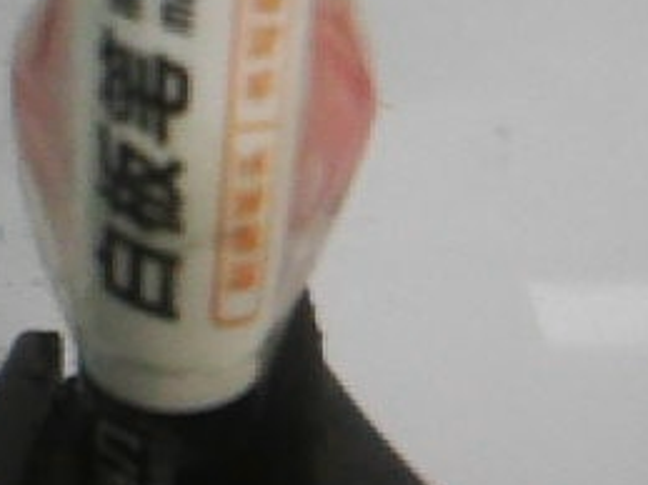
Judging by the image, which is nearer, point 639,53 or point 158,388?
point 158,388

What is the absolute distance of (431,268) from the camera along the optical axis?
9.91 inches

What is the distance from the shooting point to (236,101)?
85 mm

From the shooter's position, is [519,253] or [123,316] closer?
[123,316]

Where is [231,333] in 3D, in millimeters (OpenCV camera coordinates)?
(-7, 7, 97)

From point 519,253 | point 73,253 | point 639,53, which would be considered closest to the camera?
point 73,253

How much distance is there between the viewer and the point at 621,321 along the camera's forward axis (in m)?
0.266

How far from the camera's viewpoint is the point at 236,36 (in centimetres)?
8.3

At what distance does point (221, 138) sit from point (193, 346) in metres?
0.019

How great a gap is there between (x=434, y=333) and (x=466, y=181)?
3.8 cm

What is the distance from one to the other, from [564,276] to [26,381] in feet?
0.541

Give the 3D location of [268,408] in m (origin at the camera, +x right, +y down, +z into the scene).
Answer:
(-0.005, 0.014, 0.108)

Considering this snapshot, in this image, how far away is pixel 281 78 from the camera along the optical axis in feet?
0.286

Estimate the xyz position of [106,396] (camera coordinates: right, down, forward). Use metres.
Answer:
(-0.018, 0.013, 0.102)

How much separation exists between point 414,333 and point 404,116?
53mm

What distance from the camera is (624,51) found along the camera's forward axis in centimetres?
22.7

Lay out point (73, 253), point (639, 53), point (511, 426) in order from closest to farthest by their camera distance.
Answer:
point (73, 253) → point (639, 53) → point (511, 426)

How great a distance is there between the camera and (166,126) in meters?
0.086

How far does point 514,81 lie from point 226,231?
14.6cm

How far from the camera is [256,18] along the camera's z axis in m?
0.083

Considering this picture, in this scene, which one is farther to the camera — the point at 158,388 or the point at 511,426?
the point at 511,426

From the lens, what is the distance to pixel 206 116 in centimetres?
8.5

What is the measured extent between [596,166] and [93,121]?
169mm
